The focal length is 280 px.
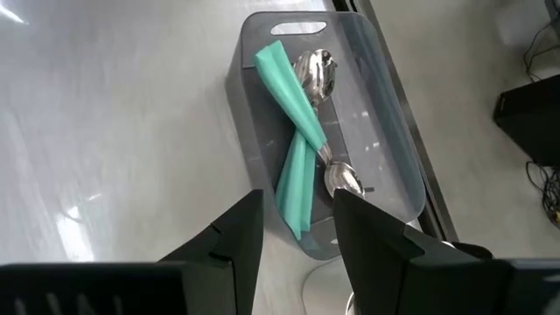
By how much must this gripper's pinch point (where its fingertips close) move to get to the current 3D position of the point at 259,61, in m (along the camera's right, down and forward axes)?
(-0.027, -0.101, 0.136)

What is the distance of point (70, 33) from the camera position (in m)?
0.238

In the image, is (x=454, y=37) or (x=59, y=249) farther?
(x=454, y=37)

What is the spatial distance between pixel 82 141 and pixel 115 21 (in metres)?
0.113

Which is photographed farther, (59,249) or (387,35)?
(387,35)

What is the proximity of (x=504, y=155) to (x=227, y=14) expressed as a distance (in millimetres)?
2273

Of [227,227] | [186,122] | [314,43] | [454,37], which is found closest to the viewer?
[227,227]

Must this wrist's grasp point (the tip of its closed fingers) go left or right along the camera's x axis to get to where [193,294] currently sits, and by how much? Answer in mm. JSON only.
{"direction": "left", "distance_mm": 21}

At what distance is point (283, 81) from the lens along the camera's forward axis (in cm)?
25.6

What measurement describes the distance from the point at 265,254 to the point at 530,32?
10.391 feet

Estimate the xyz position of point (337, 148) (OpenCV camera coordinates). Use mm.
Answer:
(65, -11, 324)

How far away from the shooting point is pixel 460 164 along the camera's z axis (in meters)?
1.729

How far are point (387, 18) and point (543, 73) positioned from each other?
1.595 m

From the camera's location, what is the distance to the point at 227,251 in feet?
0.200

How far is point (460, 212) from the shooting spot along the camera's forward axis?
1.659m

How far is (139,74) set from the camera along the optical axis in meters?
0.256

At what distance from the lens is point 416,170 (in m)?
0.330

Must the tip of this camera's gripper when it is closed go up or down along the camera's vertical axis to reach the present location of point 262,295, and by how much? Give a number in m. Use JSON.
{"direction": "down", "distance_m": 0.110}

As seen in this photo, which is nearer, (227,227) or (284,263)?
(227,227)

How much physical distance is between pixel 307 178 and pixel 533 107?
212.8 cm

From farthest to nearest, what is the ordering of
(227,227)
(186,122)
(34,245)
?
(186,122) → (34,245) → (227,227)

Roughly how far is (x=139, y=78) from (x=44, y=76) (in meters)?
0.069

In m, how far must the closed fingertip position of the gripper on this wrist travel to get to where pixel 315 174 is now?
0.198

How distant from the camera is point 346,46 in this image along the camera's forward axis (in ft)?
1.163

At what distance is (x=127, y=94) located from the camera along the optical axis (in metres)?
0.249

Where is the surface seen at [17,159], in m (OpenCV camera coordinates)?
(-0.194, 0.001, 0.210)

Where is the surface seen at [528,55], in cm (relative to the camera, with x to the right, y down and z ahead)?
(196.5, -80.7, 223.1)
